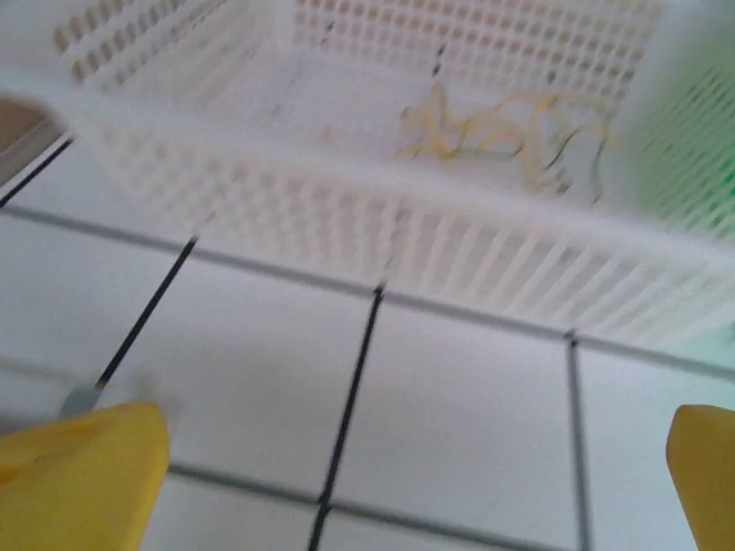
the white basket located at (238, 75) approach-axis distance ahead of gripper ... 0.290 m.
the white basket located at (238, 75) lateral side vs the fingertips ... Left.
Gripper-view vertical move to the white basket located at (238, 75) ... Up.
